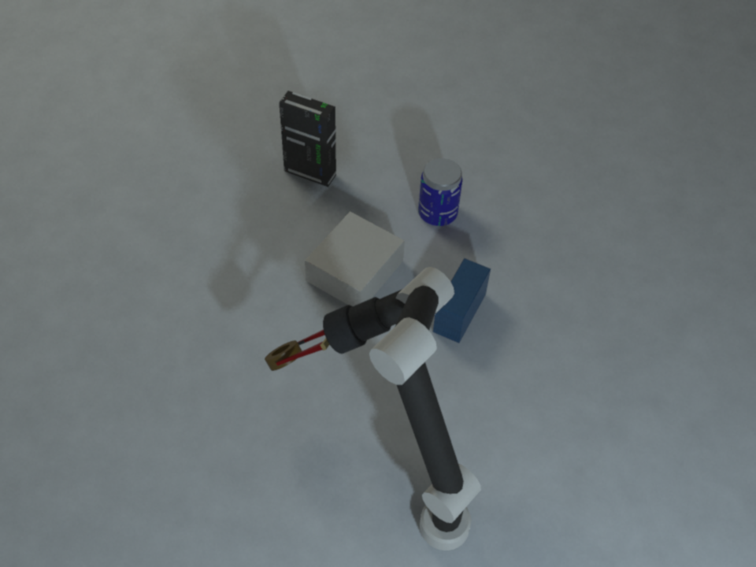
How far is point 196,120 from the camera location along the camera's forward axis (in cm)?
195.7

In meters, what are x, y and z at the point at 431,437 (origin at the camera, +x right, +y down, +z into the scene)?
(0.069, 0.199, 1.255)

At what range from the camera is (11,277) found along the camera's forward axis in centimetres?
171.2

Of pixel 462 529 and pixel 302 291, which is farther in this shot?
pixel 302 291

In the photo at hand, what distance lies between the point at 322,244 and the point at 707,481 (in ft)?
2.434

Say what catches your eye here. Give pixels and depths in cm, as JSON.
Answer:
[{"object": "block", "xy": [463, 301], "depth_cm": 161.2}]

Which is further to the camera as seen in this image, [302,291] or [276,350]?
[302,291]

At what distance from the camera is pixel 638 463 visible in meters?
1.529

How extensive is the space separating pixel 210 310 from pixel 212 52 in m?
0.679

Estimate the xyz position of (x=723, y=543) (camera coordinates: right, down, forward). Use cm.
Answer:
(51.7, 39.0, 145.3)

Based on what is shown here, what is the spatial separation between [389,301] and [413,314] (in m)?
0.135

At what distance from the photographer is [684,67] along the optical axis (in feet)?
6.870

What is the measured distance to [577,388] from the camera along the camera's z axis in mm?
1607

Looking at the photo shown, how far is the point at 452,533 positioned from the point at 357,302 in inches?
17.46

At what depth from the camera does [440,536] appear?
4.631 feet

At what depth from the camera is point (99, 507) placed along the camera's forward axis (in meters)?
1.461

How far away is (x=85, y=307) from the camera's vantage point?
1678mm
